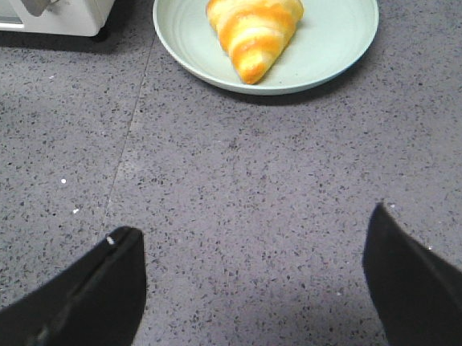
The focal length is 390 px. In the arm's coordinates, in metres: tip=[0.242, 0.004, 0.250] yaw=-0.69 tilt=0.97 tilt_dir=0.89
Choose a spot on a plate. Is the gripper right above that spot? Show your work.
Plate: at (337, 29)
Where the gripper would land: (259, 337)
Offset right in the image ≈ 0.080 m
Offset up in the image ≈ 0.252 m
Image right, in the arm's axes = (cos(yaw), sin(yaw)) = (cos(-0.69), sin(-0.69)) = (0.771, -0.637)
Image up, in the arm's axes = (-sin(yaw), cos(yaw)) = (0.637, 0.771)
Move = offset right × image right + offset up × image up = 0.080 × (0.771, -0.637) + 0.252 × (0.637, 0.771) = (0.222, 0.143) m
Target = tip + move = (0.242, 0.004) + (0.222, 0.143) = (0.464, 0.147) m
Length of the move = √(0.222² + 0.143²) = 0.264 m
Lined up (within 0.02 m)? 0.264 ≥ 0.02, so no
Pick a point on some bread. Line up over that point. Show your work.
Bread: at (255, 10)
Where the gripper would land: (259, 337)
Offset right in the image ≈ 0.005 m
Offset up in the image ≈ 0.231 m
Image right, in the arm's axes = (cos(yaw), sin(yaw)) = (cos(-0.69), sin(-0.69)) = (0.771, -0.637)
Image up, in the arm's axes = (-sin(yaw), cos(yaw)) = (0.637, 0.771)
Move = offset right × image right + offset up × image up = 0.005 × (0.771, -0.637) + 0.231 × (0.637, 0.771) = (0.151, 0.175) m
Target = tip + move = (0.242, 0.004) + (0.151, 0.175) = (0.393, 0.179) m
Length of the move = √(0.151² + 0.175²) = 0.231 m
Lined up before the move (within 0.02 m)? 0.231 ≥ 0.02, so no
